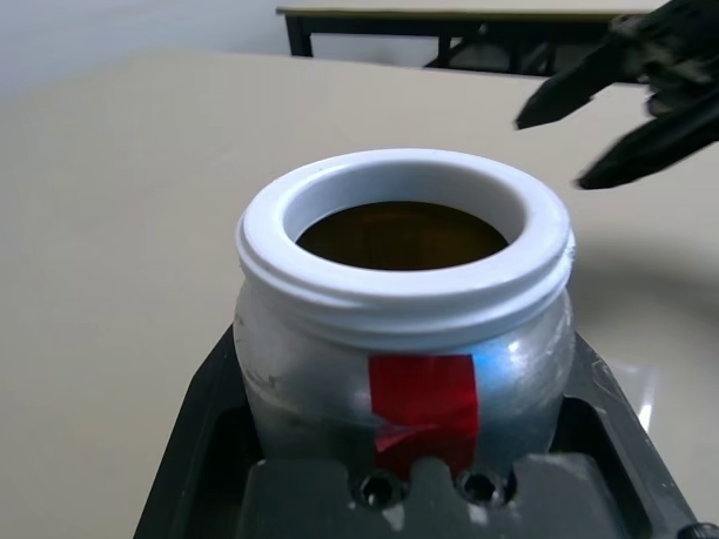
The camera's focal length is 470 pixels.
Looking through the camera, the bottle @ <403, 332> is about 6 centimetres away.
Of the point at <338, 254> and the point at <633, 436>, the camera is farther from the point at <338, 254>.
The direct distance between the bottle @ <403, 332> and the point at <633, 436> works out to 4 centimetres.
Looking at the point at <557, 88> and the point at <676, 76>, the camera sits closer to the point at <676, 76>.
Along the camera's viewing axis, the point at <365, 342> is 7 centimetres out.
